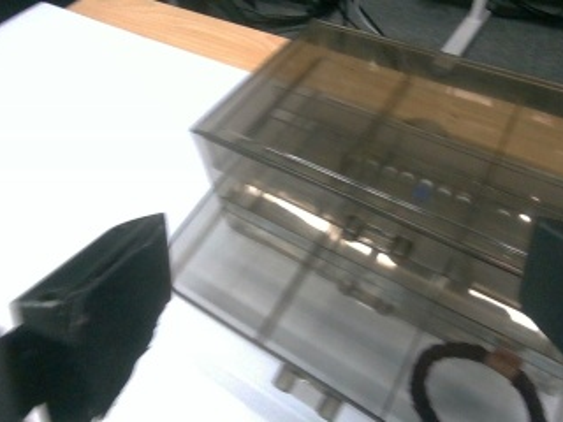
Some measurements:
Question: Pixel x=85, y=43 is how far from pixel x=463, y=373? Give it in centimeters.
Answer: Looks like 52.8 cm.

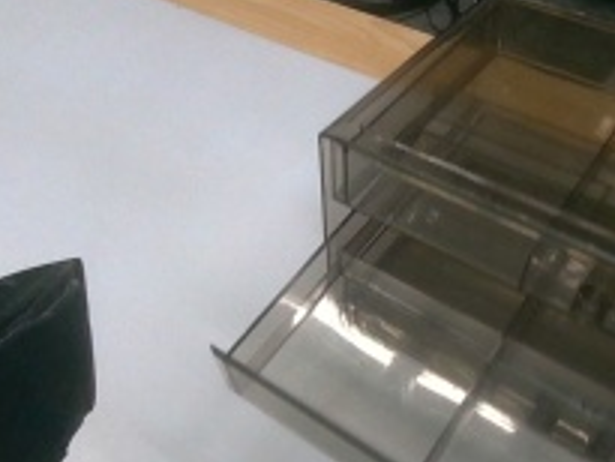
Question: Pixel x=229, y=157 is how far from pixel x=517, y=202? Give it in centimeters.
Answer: Looks like 21.4 cm.

